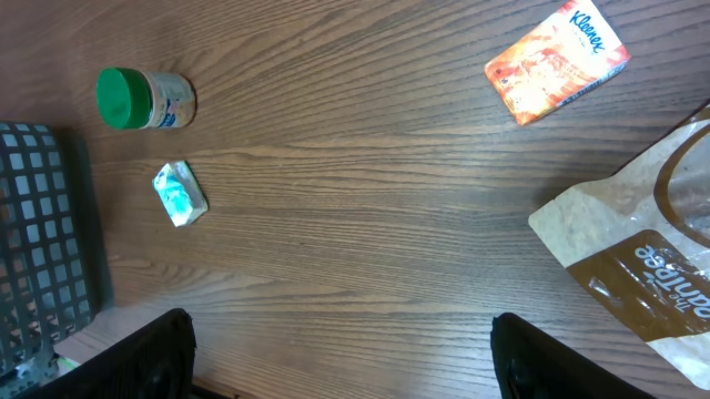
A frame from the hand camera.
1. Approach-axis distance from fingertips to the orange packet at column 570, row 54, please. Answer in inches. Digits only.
7.1
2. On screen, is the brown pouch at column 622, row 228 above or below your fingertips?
above
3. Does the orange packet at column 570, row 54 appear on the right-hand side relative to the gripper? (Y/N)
Y
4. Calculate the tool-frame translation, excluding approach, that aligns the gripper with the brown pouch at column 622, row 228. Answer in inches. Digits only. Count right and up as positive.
[6.6, -1.5]
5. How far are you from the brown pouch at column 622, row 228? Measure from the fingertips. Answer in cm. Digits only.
21.2
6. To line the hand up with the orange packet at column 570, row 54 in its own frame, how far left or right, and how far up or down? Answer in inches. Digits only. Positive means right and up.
[5.6, 2.3]
